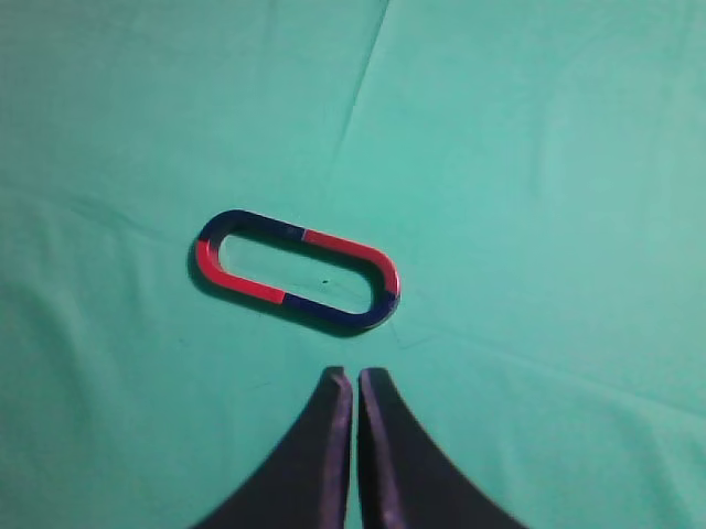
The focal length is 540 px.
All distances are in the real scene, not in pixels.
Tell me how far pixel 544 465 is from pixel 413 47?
0.338 meters

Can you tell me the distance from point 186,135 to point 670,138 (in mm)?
389

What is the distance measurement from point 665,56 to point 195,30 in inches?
15.51

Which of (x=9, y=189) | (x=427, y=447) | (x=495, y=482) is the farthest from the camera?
(x=9, y=189)

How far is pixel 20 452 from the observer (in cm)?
43.2

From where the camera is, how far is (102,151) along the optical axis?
0.488 metres

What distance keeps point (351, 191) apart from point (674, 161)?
0.795ft

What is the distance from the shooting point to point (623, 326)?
0.389 m

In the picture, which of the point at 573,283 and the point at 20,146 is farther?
the point at 20,146

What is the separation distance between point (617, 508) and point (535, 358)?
0.110m

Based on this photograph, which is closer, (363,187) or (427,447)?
(427,447)

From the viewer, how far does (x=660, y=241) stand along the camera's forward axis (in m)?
0.395

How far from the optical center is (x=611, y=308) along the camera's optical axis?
1.287 ft

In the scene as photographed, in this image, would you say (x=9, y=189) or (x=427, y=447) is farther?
(x=9, y=189)

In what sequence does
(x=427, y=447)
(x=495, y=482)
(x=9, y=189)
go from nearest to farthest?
(x=427, y=447), (x=495, y=482), (x=9, y=189)

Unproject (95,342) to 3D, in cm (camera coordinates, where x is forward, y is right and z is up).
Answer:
(44.4, -21.2, -8.0)

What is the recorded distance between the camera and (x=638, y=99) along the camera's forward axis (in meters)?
0.415

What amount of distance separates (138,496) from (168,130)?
0.982 ft

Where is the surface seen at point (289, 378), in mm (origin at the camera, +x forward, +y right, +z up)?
(416, -51, -103)

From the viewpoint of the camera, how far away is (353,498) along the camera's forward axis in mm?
99

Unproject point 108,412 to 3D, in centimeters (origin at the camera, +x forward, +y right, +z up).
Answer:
(42.9, -19.4, -13.2)

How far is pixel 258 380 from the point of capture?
418 millimetres

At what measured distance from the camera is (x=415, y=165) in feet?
1.431
